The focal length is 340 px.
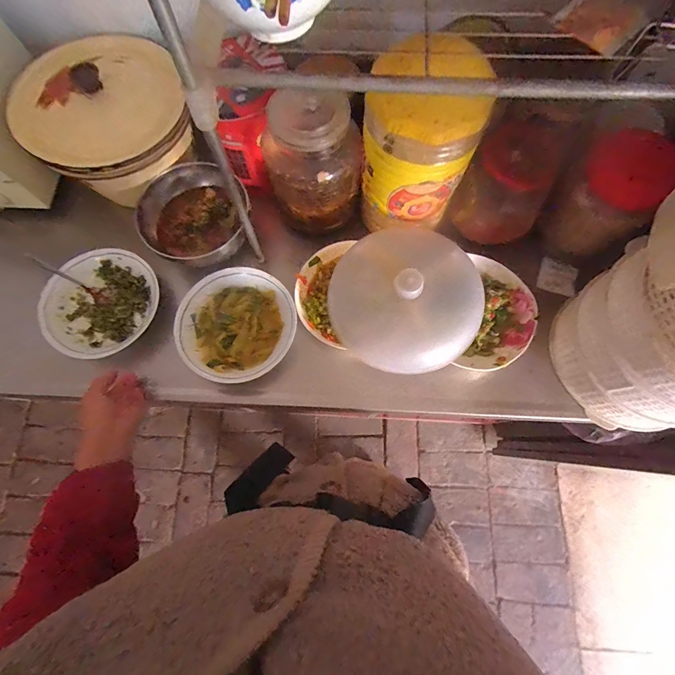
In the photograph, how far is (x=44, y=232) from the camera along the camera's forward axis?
0.685 metres

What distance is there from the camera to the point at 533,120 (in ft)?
1.562

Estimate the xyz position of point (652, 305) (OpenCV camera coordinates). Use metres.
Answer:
(0.331, -0.033, 0.363)

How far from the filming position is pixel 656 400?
415mm

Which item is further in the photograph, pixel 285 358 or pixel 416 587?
pixel 285 358

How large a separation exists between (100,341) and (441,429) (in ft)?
3.509

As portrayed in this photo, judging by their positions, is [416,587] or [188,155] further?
[188,155]

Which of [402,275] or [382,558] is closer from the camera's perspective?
[382,558]

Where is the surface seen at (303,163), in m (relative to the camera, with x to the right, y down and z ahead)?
(-0.049, -0.246, 0.489)

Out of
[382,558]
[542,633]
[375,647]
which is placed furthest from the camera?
[542,633]

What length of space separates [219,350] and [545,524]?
4.078ft

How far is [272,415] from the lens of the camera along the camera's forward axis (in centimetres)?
126.8

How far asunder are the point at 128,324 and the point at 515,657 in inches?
23.66

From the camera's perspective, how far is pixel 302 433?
1.241m

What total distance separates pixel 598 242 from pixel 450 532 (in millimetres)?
458

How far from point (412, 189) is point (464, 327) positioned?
0.200 metres

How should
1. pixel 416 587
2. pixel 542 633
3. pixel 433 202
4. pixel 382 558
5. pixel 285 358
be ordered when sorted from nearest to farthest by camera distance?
pixel 416 587 < pixel 382 558 < pixel 433 202 < pixel 285 358 < pixel 542 633

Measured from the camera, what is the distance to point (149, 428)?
127.7cm

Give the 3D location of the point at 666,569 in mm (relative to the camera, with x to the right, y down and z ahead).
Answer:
(1029, 726, 1078)

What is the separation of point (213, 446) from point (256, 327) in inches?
35.83

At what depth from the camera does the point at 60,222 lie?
0.674 metres

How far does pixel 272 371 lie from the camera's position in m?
0.547

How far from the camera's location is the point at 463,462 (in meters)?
1.233
